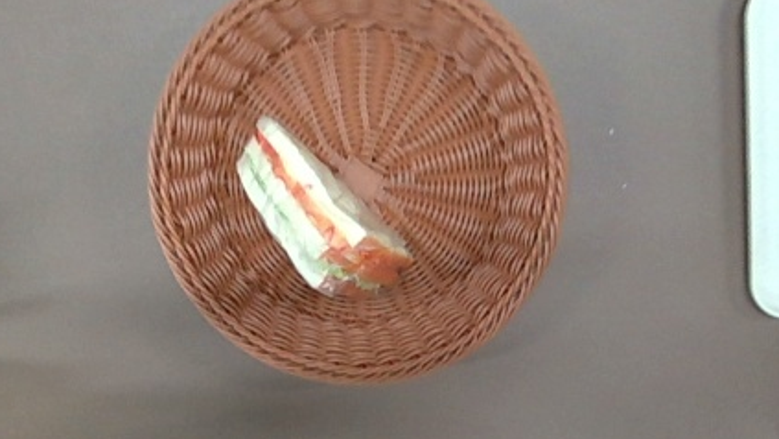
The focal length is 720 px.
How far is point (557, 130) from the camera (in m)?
0.486
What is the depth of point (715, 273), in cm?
57.6
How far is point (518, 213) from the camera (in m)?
0.528
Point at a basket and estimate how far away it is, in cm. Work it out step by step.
Location: (380, 59)
Endpoints: (150, 170), (564, 170)
Size in pixels = 564 − 150 = 414 px
True size ≈ 28.8 cm
Depth = focal length × true size ÷ size in pixels = 720 × 28.8 ÷ 414 = 50.1 cm
